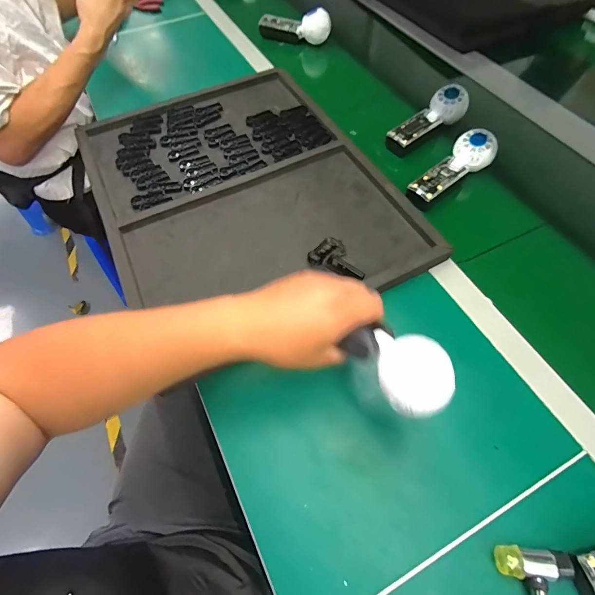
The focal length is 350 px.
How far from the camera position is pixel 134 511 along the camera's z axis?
1.683 ft

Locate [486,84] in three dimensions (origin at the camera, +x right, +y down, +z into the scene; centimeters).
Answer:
(47.4, -53.3, 87.9)

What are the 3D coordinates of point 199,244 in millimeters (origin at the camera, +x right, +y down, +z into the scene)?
(-147, -79, 526)

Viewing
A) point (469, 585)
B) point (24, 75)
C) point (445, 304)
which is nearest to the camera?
point (469, 585)

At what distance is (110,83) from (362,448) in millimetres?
915

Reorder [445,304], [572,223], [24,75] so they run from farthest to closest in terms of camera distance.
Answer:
[572,223] → [24,75] → [445,304]

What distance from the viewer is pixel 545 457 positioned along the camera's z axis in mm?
375

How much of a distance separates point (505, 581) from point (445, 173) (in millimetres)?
528

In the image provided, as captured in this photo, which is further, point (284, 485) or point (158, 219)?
point (158, 219)

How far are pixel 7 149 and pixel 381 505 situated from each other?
0.793m

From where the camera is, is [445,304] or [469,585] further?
[445,304]

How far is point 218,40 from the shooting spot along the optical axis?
1009 millimetres

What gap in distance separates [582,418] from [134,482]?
0.603 m

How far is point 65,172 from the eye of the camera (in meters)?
0.766

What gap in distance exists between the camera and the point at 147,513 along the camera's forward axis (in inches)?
20.14

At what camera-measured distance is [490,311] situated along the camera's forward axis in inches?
18.42

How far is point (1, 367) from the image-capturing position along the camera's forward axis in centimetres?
29.4

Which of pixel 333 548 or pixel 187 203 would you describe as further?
pixel 187 203

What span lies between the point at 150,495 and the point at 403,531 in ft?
1.226

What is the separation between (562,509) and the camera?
34.6 cm

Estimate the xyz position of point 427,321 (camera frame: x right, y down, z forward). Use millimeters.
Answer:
(177, 32, 478)

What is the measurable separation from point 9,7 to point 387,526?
3.084ft

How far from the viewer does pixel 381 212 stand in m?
0.543
